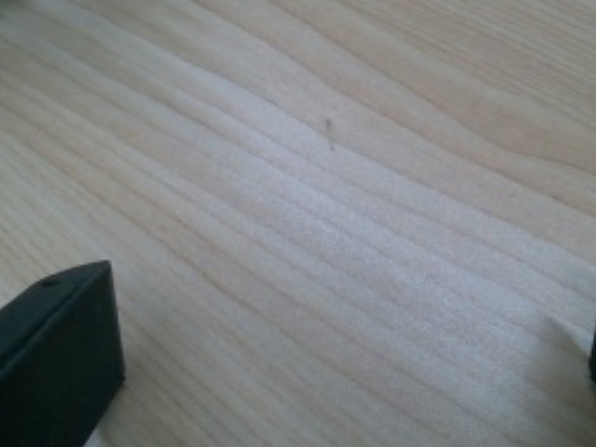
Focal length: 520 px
lens-to-spot at <351, 74> distance: 16 cm
the spot at <1, 46> distance from lens: 18 cm
distance camera to the spot at <429, 154>: 15 cm
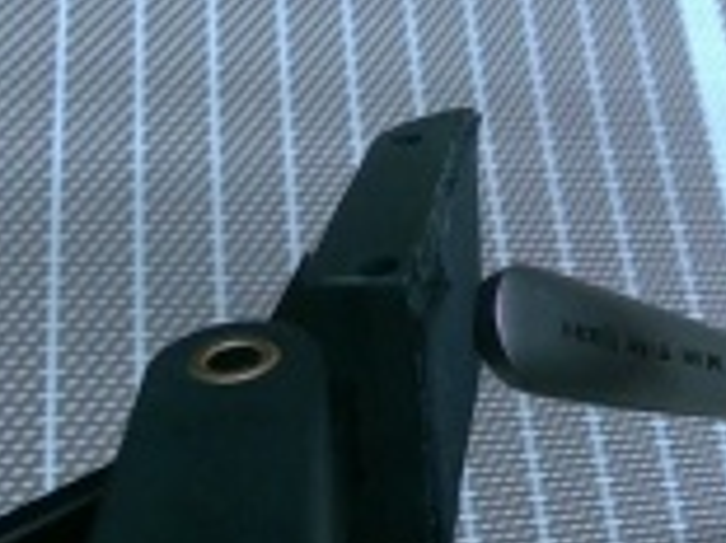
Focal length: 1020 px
lens-to-spot at <489, 30> distance: 21 cm
the spot at <358, 58> distance from lens: 20 cm
distance camera to the spot at <414, 484>: 9 cm
